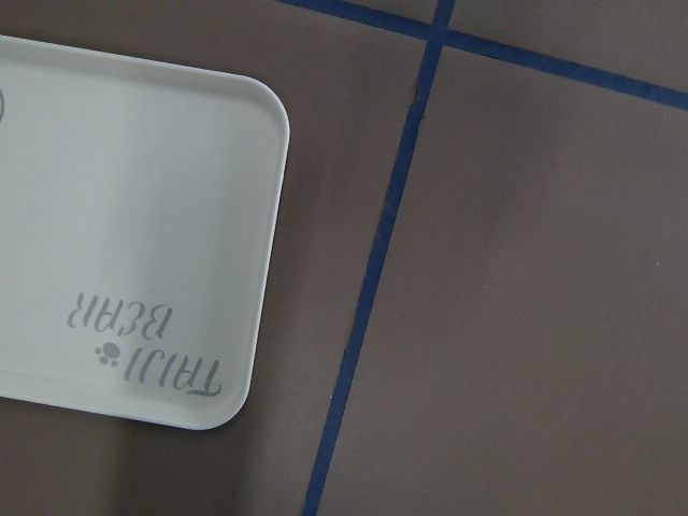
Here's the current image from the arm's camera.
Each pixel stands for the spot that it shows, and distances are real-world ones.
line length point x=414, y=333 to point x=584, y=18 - 227mm
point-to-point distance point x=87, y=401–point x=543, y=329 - 302mm
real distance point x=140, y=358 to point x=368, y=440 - 160mm
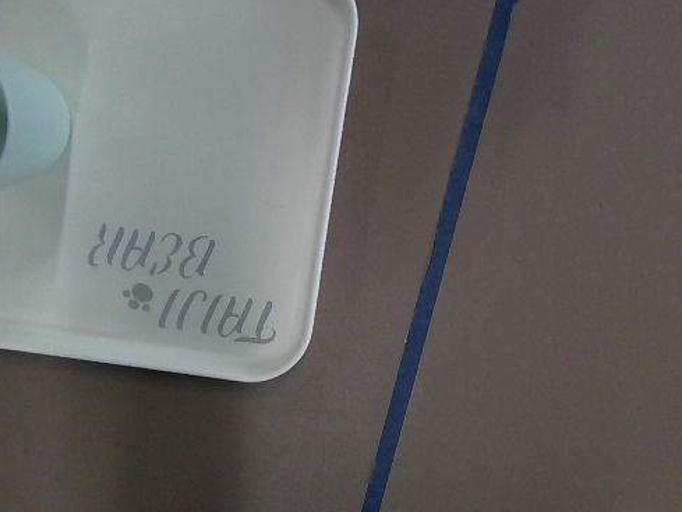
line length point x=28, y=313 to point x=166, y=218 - 93mm
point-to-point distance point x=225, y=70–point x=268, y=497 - 240mm
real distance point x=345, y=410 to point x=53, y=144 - 209mm
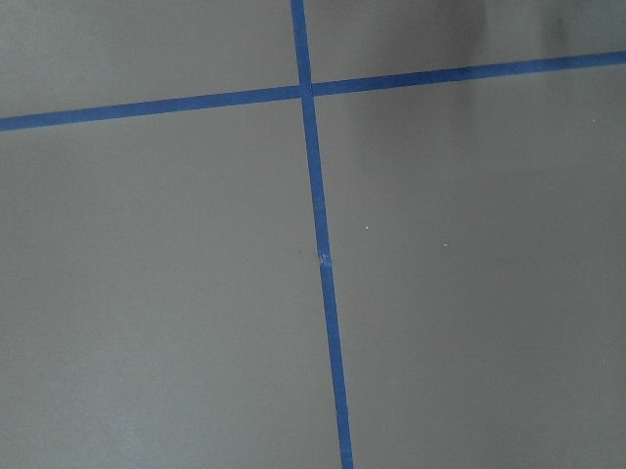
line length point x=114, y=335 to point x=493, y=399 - 323mm
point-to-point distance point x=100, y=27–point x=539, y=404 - 473mm
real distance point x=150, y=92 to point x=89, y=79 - 48mm
